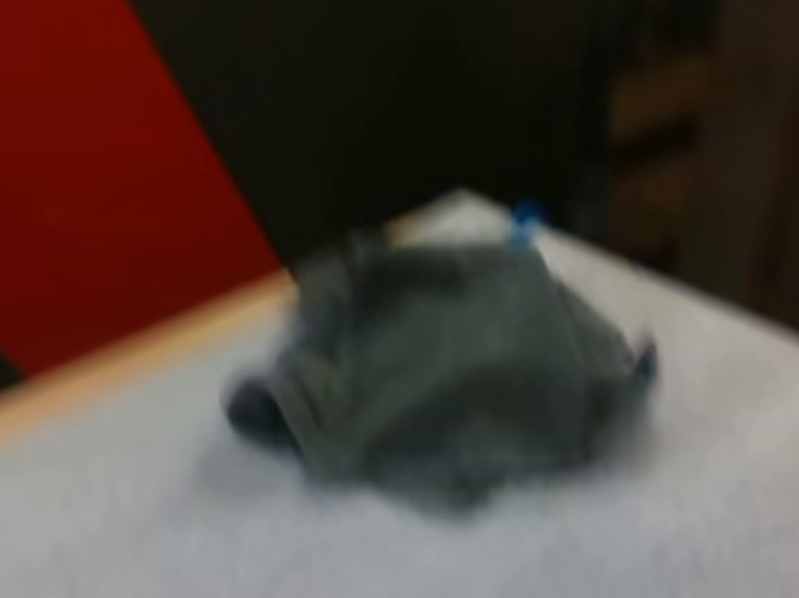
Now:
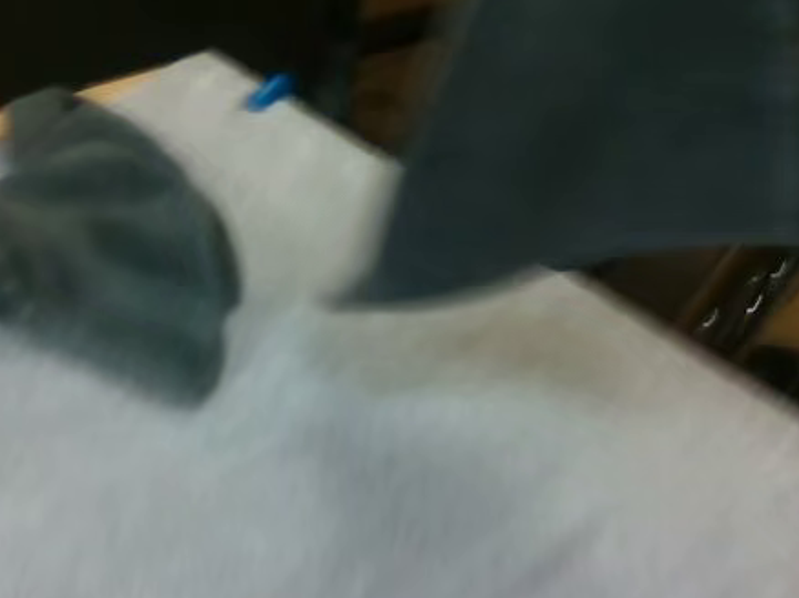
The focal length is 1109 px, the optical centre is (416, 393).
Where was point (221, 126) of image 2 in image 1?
hidden
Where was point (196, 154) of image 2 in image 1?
hidden
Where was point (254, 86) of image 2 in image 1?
[505, 223]
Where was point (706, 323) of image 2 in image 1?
out of view
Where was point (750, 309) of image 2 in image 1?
out of view
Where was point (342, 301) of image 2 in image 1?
[600, 412]
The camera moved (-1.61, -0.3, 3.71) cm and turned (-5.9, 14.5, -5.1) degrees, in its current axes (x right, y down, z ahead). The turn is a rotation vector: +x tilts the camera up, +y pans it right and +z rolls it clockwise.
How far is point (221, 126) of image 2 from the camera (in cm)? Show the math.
Same point in image 1: hidden, so can't triangulate
Depth ≈ 75.3 cm
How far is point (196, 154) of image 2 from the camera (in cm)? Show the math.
Same point in image 1: hidden, so can't triangulate
Depth ≈ 72.3 cm
